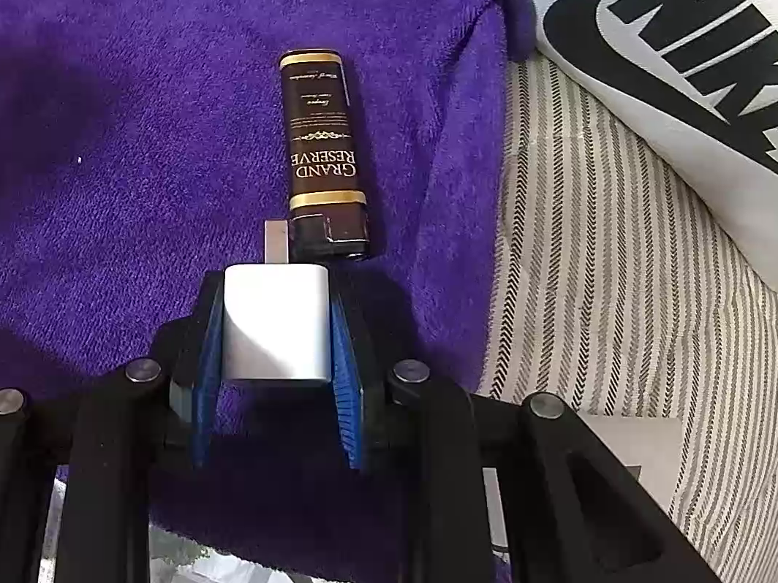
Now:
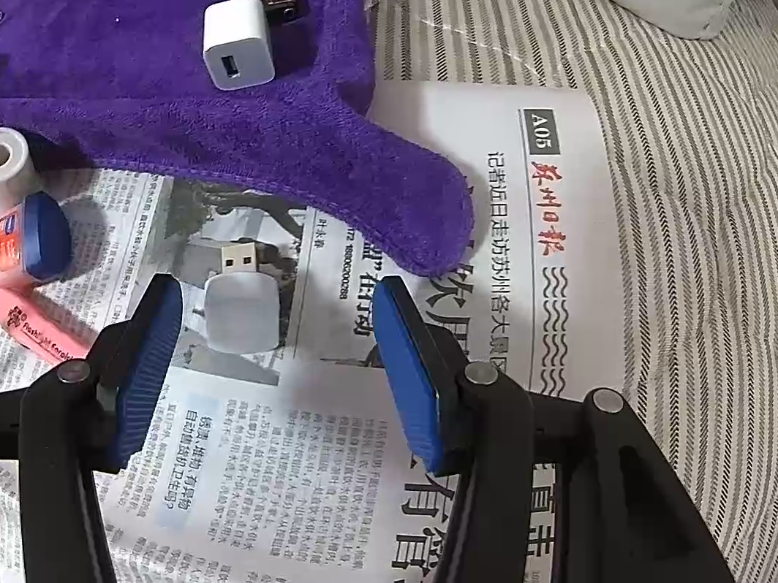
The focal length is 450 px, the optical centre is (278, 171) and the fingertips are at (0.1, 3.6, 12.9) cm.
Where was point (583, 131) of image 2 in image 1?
[658, 486]
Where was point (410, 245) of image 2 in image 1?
out of view
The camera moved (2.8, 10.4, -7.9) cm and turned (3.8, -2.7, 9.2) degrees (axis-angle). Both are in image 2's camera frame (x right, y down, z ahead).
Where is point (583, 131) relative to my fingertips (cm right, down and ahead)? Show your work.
Same point in image 1: (658, 486)
Lens distortion: too large to triangulate
Estimated depth ≈ 14.4 cm
Right of the camera ≈ 11.7 cm
Down from the camera ≈ -1.5 cm
From the fingertips = (right, down, depth) - fingertips = (11.7, -1.5, 14.4) - (0.1, 3.6, 12.9) = (11.6, -5.1, 1.5) cm
Is that point where the fingertips would close? no
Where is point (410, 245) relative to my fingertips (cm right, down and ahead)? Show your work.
Same point in image 1: out of view, so can't triangulate
Estimated depth ≈ 13.4 cm
Right of the camera ≈ 4.1 cm
Down from the camera ≈ 2.3 cm
From the fingertips = (right, down, depth) - fingertips = (4.1, 2.3, 13.4) - (0.1, 3.6, 12.9) = (4.0, -1.3, 0.5) cm
Is that point where the fingertips would close? maybe
